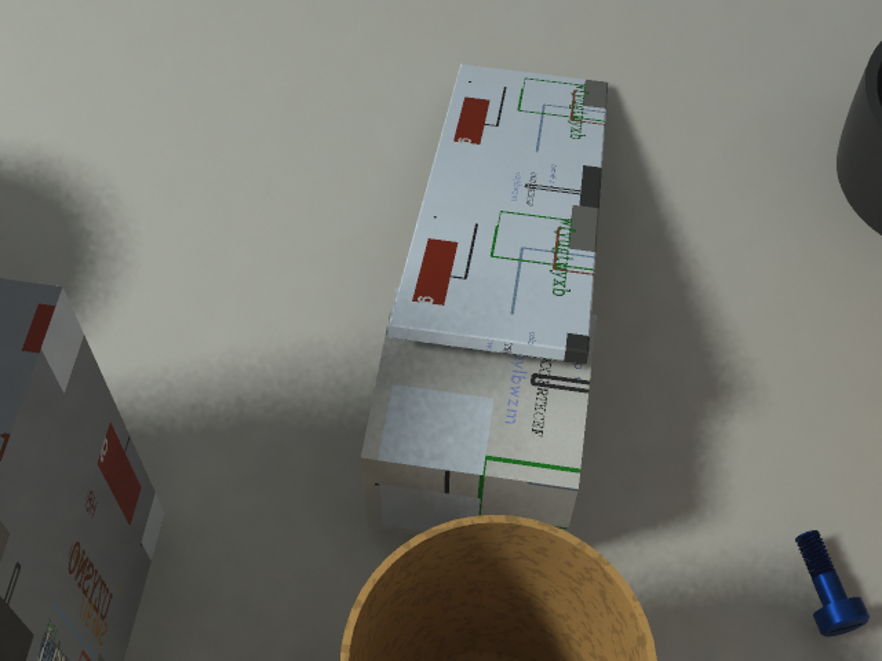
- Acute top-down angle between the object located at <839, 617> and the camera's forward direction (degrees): 16 deg
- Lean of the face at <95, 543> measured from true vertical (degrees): 0 deg
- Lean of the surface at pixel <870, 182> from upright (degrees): 3 deg
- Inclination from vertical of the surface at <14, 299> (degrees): 90 deg
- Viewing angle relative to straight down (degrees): 30 deg
